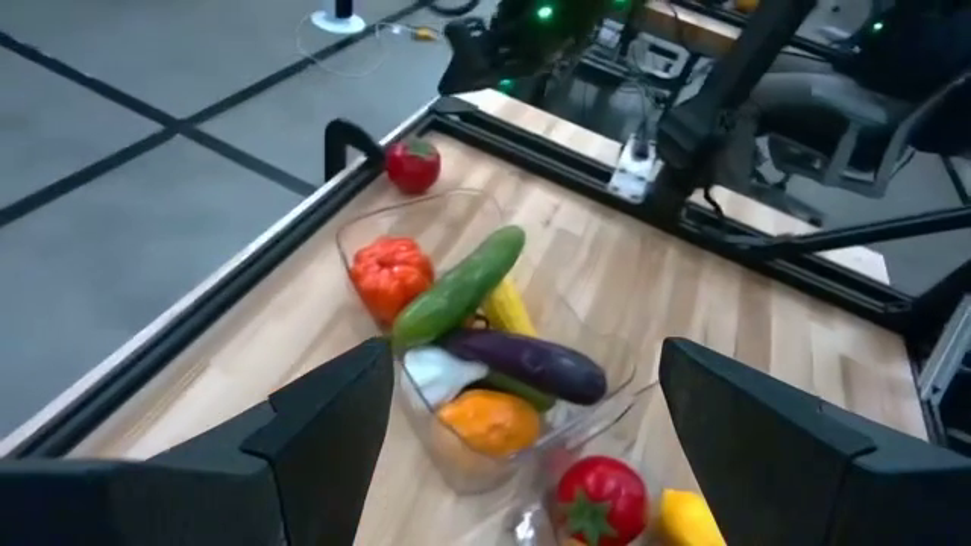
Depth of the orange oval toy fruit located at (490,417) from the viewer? 15.4 inches
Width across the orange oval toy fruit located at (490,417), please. 2.5 inches
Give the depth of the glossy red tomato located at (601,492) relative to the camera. 14.2 inches
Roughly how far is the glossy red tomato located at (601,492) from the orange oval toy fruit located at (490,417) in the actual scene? 3.9 inches
